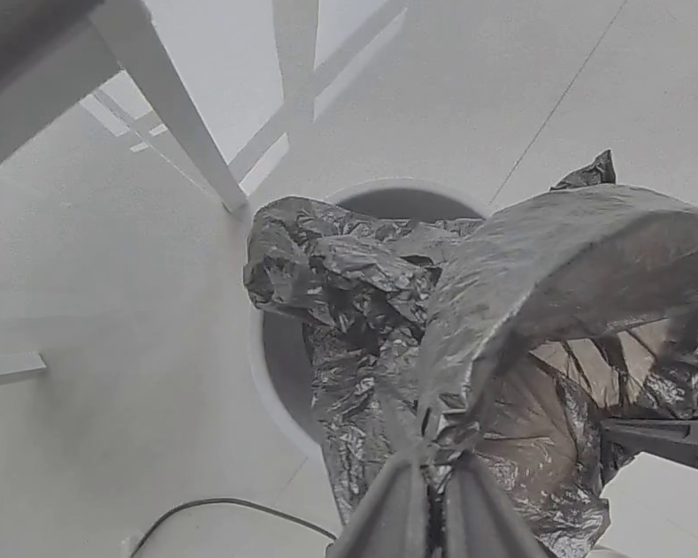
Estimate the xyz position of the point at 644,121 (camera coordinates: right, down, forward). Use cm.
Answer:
(48.3, -25.2, 62.3)

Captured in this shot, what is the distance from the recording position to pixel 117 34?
0.624 feet

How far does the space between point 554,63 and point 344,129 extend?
35.6 centimetres

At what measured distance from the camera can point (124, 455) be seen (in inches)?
21.17

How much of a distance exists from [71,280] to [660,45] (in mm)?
1008

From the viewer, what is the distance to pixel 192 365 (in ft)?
1.808

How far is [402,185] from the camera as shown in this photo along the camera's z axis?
343 mm

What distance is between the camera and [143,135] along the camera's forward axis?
559 mm

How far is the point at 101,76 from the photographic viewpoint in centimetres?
21.1

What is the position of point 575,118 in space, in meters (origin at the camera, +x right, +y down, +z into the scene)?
(0.342, -0.242, 0.612)

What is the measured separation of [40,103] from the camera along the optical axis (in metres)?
0.193

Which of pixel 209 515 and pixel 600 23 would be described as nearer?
pixel 209 515

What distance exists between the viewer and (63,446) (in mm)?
531

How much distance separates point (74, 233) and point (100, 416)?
226mm

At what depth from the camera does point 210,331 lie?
1.822ft

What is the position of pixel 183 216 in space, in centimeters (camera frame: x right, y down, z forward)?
(-20.7, -7.4, 55.9)

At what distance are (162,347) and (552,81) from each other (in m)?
0.664

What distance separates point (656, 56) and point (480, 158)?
1.408 ft

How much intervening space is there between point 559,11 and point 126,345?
81.2 cm

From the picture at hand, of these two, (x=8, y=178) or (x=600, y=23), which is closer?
(x=8, y=178)
